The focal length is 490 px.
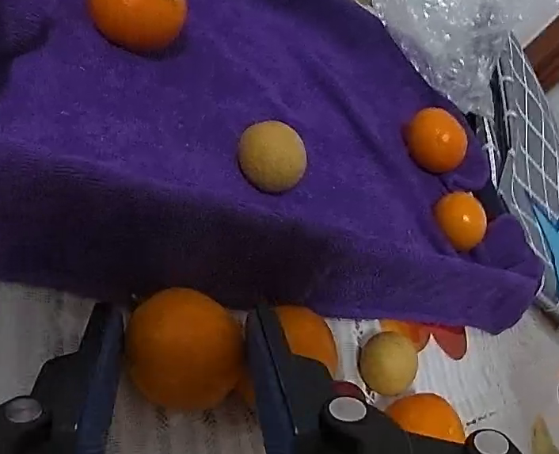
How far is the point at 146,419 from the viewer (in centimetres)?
12.3

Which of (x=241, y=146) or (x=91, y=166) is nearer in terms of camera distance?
(x=91, y=166)

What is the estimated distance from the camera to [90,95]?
15.9 centimetres

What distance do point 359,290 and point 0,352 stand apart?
126mm

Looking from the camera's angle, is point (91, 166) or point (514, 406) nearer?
point (91, 166)

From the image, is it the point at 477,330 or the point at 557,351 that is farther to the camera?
the point at 557,351

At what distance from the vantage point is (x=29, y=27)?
14.3cm

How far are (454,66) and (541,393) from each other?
0.260 metres

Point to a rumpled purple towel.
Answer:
[65,151]

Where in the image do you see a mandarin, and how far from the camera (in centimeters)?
[138, 5], 16.5 centimeters

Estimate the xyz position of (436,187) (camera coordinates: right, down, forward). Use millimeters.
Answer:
(104, -24, 308)

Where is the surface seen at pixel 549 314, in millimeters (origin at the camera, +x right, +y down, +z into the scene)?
(236, 77, 370)

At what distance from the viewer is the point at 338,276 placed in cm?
16.9

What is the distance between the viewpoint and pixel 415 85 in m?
0.341

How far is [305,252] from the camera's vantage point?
0.152m

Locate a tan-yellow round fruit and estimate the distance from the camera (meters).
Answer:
[272, 157], 0.180 meters

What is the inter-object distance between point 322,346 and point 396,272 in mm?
56

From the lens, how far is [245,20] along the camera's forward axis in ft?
0.872

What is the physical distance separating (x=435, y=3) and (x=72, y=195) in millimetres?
363

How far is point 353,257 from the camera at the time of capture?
16.4 centimetres
